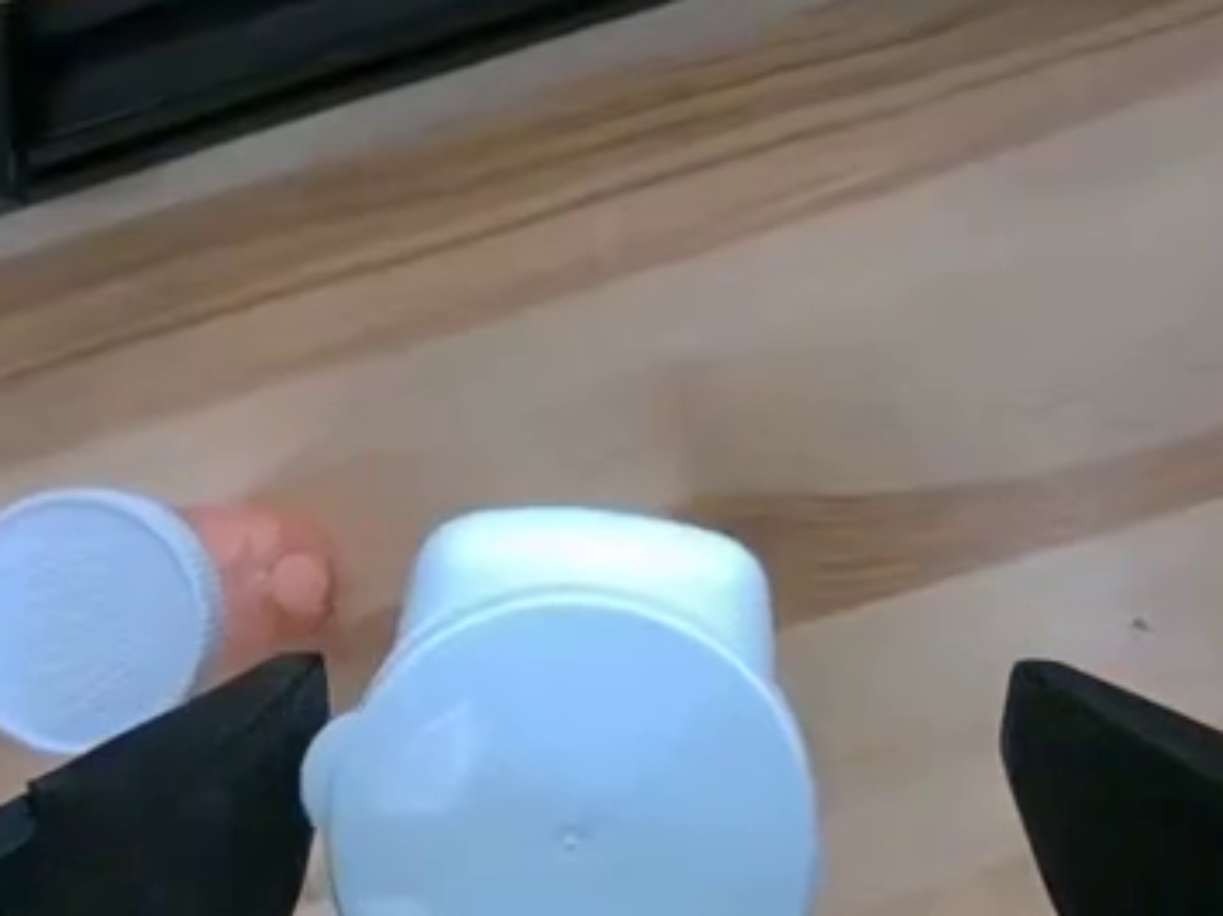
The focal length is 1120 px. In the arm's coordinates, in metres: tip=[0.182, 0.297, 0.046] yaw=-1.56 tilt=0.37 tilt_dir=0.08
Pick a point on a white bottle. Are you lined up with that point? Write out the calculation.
White bottle: at (566, 800)
Spot straight below the gripper: (692, 712)
Offset right in the image ≈ -0.011 m
Offset up in the image ≈ -0.002 m
Image right, in the arm's axes = (cos(yaw), sin(yaw)) = (cos(-1.56), sin(-1.56)) = (0.011, -1.000)
Image up, in the arm's axes = (-sin(yaw), cos(yaw)) = (1.000, 0.011)
Move = offset right × image right + offset up × image up = -0.011 × (0.011, -1.000) + (-0.002) × (1.000, 0.011) = (-0.002, 0.011) m
New position = tip + move = (0.182, 0.297) + (-0.002, 0.011) = (0.180, 0.308) m
Length of the move = √((-0.002)² + 0.011²) = 0.011 m
Lined up (within 0.02 m)? 0.011 < 0.02, so yes
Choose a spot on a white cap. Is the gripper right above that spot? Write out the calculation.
White cap: at (80, 611)
Spot straight below the gripper: (692, 712)
Offset right in the image ≈ -0.058 m
Offset up in the image ≈ 0.011 m
Image right, in the arm's axes = (cos(yaw), sin(yaw)) = (cos(-1.56), sin(-1.56)) = (0.011, -1.000)
Image up, in the arm's axes = (-sin(yaw), cos(yaw)) = (1.000, 0.011)
Move = offset right × image right + offset up × image up = -0.058 × (0.011, -1.000) + 0.011 × (1.000, 0.011) = (0.010, 0.058) m
New position = tip + move = (0.182, 0.297) + (0.010, 0.058) = (0.192, 0.355) m
Length of the move = √(0.010² + 0.058²) = 0.059 m
Lined up (within 0.02 m)? 0.059 ≥ 0.02, so no
